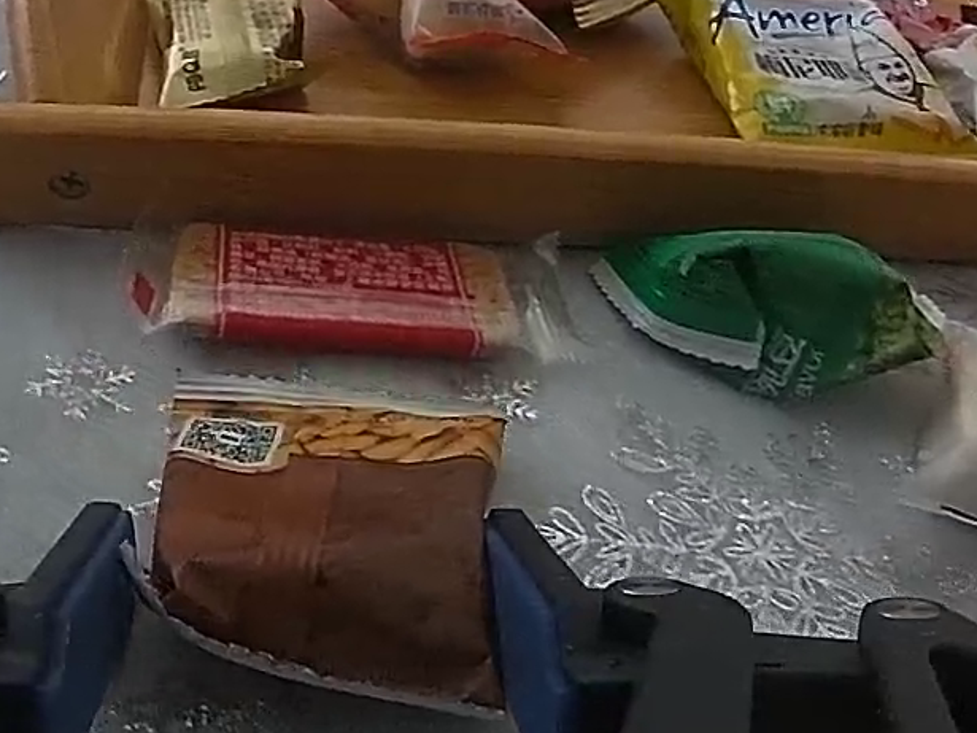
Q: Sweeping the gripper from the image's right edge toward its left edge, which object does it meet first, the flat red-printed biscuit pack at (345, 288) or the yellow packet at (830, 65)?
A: the yellow packet
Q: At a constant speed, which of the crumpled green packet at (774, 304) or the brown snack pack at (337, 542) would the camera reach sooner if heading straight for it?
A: the brown snack pack
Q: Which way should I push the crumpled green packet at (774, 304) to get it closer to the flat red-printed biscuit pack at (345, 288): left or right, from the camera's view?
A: left
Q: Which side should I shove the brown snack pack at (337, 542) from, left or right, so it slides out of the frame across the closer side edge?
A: right
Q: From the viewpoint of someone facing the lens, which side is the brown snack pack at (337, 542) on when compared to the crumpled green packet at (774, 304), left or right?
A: right
